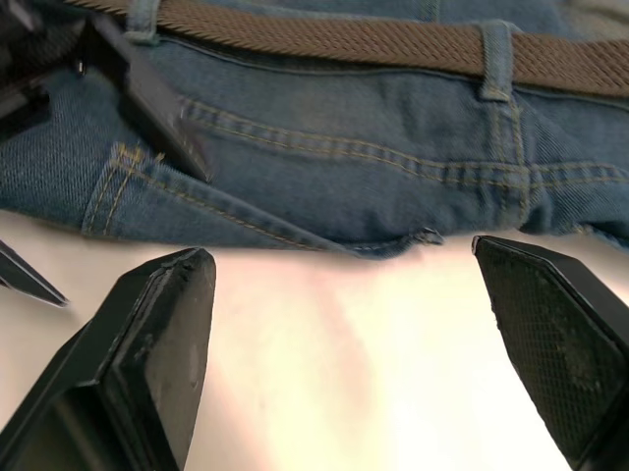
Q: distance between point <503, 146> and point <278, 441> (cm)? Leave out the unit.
16.6
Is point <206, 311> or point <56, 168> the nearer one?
point <206, 311>
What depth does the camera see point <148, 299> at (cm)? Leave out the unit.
6.6
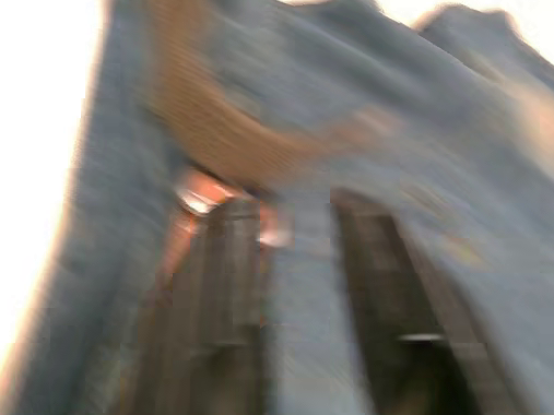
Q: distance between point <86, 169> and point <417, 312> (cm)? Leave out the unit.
12.5
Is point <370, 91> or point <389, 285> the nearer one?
point <389, 285>
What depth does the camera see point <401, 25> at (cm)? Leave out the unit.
28.1
